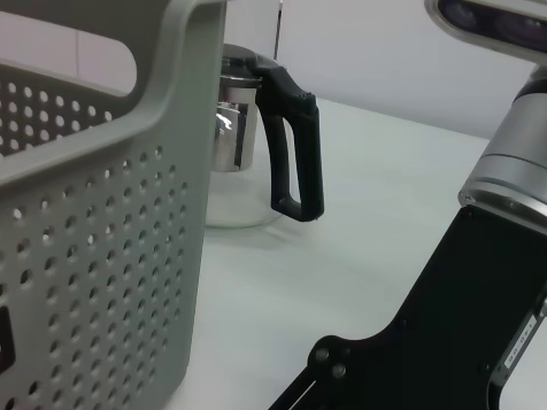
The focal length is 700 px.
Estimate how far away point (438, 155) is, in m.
0.755
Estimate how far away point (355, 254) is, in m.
0.522
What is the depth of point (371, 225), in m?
0.570
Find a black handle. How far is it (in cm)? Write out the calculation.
Location: (280, 101)
Endpoints: (281, 67), (304, 221)
Apparent size = sqrt((304 - 281)^2 + (221 - 67)^2) = 156 px
Real size ≈ 10.8 cm
Distance from the camera = focal length * real size / apparent size = 700 * 10.8 / 156 = 48.5 cm
